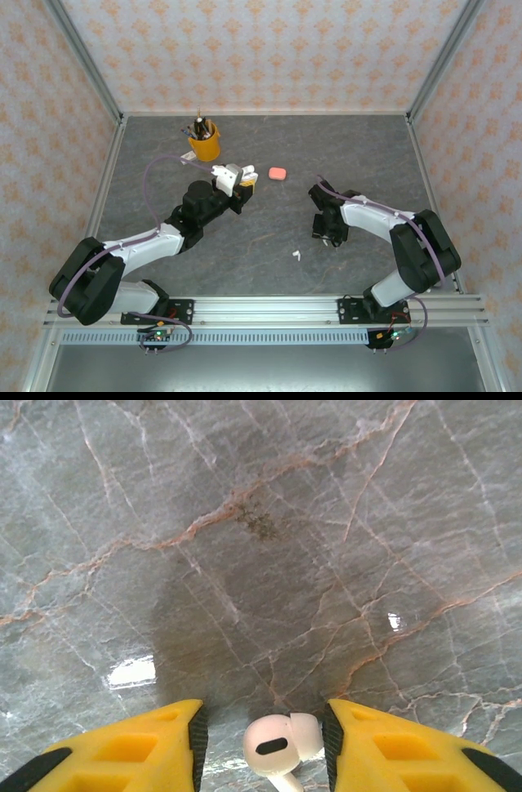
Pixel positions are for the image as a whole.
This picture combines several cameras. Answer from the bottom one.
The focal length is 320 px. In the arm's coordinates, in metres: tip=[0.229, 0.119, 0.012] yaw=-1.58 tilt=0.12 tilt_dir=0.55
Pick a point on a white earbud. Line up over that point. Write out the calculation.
White earbud: at (281, 743)
Going straight down, the gripper lands at: (265, 713)
Error right in the image ≈ 0.005 m
Error up in the image ≈ -0.002 m
Image right, in the arm's axes = (cos(yaw), sin(yaw)) = (cos(-1.58), sin(-1.58)) = (-0.009, -1.000)
Image up, in the arm's axes = (-sin(yaw), cos(yaw)) = (1.000, -0.009)
Move = error right · image right + error up · image up = 0.005 · (-0.009, -1.000) + (-0.002) · (1.000, -0.009) = (-0.002, -0.005) m
Target = tip + move = (0.229, 0.119) + (-0.002, -0.005) = (0.227, 0.114) m
Distance to move = √((-0.002)² + (-0.005)²) = 0.005 m
Lined up already (within 0.02 m)? 0.005 < 0.02, so yes
